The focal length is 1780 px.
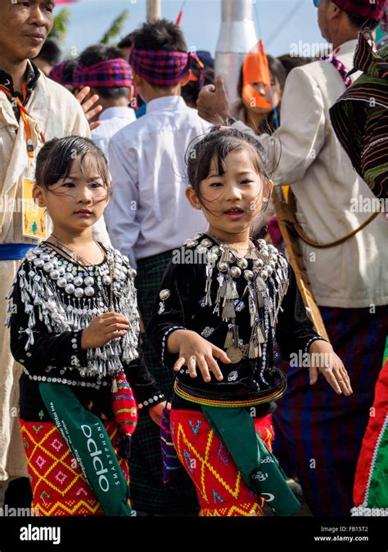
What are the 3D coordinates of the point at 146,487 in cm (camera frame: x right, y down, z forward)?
(-24, 110, 919)

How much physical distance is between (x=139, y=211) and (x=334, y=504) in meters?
1.90

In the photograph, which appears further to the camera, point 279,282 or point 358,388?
point 358,388

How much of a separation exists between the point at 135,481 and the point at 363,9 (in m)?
2.78

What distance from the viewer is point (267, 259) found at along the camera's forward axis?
20.2 ft

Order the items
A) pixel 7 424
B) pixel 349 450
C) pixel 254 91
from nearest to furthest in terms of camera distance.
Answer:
pixel 7 424 → pixel 349 450 → pixel 254 91

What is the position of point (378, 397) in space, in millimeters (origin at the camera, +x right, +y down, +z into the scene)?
(641, 423, 6164)

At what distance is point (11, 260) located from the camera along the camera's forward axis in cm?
696

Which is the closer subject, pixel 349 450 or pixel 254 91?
pixel 349 450

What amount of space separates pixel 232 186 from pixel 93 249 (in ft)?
2.09

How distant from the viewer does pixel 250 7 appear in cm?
1155

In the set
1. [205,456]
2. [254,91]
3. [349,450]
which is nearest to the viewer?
[205,456]

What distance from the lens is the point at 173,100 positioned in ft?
30.7

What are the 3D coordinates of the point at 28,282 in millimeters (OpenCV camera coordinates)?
(-555, 22, 5949)

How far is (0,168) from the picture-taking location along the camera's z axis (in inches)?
273

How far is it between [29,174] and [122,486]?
162cm

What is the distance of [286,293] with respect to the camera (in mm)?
6293

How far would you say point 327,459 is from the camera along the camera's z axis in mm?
8289

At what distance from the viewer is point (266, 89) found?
11062 mm

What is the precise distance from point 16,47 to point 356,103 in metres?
1.38

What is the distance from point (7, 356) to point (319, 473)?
6.58 ft

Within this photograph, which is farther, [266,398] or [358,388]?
[358,388]

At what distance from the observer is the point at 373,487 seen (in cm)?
607
